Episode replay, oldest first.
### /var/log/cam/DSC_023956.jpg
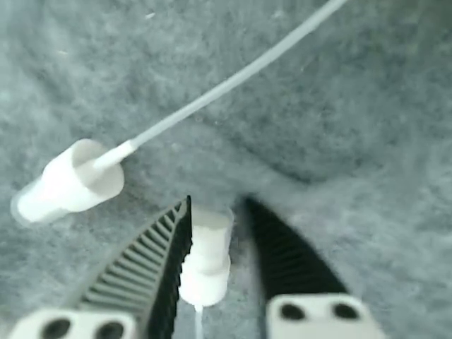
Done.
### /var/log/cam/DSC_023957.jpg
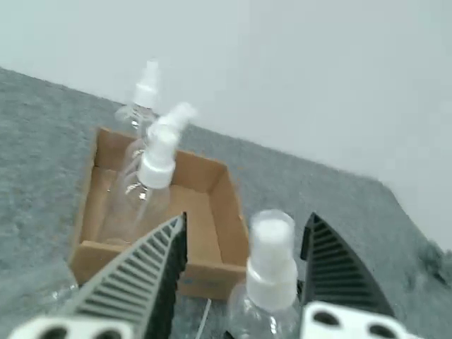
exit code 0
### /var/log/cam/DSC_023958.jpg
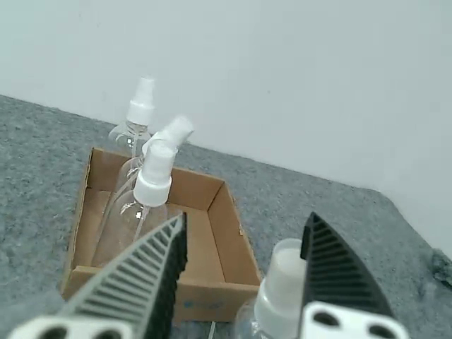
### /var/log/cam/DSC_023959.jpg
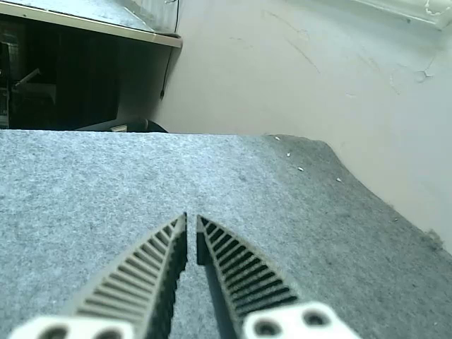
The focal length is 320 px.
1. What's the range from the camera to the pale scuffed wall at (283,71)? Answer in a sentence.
From the viewpoint of this photo, the pale scuffed wall at (283,71) is 70.8 cm away.
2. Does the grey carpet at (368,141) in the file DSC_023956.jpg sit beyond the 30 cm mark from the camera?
no
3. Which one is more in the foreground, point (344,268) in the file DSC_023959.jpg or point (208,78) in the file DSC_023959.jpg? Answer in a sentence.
Looking at point (344,268) in the file DSC_023959.jpg and point (208,78) in the file DSC_023959.jpg, what sits nearer the lens is point (344,268) in the file DSC_023959.jpg.
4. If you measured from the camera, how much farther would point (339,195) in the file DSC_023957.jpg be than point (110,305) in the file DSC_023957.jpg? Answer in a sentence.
The difference in camera distance, point (339,195) in the file DSC_023957.jpg minus point (110,305) in the file DSC_023957.jpg, is 58.6 cm.
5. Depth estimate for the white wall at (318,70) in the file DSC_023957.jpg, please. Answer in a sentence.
Along the camera's viewing axis, the white wall at (318,70) in the file DSC_023957.jpg is 60.1 cm out.
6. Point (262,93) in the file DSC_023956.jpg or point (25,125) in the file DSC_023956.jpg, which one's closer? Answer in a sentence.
When point (25,125) in the file DSC_023956.jpg and point (262,93) in the file DSC_023956.jpg are compared by distance to the camera, the closer is point (262,93) in the file DSC_023956.jpg.
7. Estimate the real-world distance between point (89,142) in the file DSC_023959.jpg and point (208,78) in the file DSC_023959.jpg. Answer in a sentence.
In the real scene, point (89,142) in the file DSC_023959.jpg and point (208,78) in the file DSC_023959.jpg are separated by 63.7 cm, point to point.
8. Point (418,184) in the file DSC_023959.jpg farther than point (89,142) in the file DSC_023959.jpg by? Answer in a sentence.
The additional distance from the camera to point (418,184) in the file DSC_023959.jpg, beyond point (89,142) in the file DSC_023959.jpg, is 14.7 cm.
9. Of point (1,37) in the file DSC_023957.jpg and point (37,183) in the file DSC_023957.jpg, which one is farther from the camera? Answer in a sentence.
Depth comparison of point (37,183) in the file DSC_023957.jpg and point (1,37) in the file DSC_023957.jpg: the farther is point (1,37) in the file DSC_023957.jpg.
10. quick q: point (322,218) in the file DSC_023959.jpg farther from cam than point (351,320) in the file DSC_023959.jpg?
yes
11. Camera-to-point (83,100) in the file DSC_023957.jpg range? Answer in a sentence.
The depth at point (83,100) in the file DSC_023957.jpg is 52.7 cm.
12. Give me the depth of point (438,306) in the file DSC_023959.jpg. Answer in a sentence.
Along the camera's viewing axis, point (438,306) in the file DSC_023959.jpg is 30.2 cm out.
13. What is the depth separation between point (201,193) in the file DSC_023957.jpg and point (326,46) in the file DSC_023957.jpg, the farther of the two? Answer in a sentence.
The offset in depth of point (326,46) in the file DSC_023957.jpg relative to point (201,193) in the file DSC_023957.jpg is 8.8 cm.
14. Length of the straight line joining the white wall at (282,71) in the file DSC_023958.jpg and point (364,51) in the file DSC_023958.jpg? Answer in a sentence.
The white wall at (282,71) in the file DSC_023958.jpg and point (364,51) in the file DSC_023958.jpg are 14.9 cm apart.
